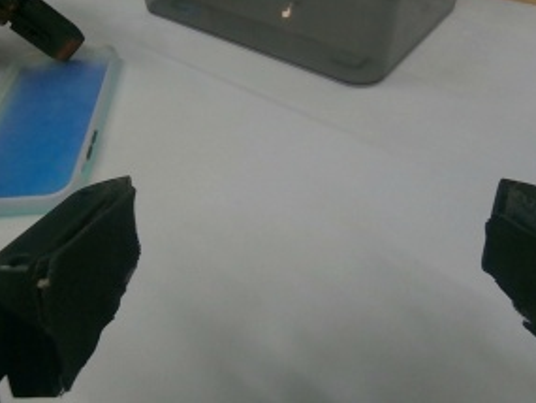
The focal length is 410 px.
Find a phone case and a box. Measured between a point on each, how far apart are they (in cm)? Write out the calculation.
Phone case: at (15, 164), depth: about 22.4 cm
Box: at (331, 10), depth: about 24.0 cm
Difference in the image plane: about 19.9 cm
Depth difference = 24.0 - 22.4 = 1.6 cm
Total distance = sqrt(difference in the image plane^2 + depth difference^2) = sqrt(19.9^2 + 1.6^2) = 20.0 cm
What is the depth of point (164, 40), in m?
0.317
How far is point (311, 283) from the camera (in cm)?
17.2
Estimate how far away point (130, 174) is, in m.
0.219
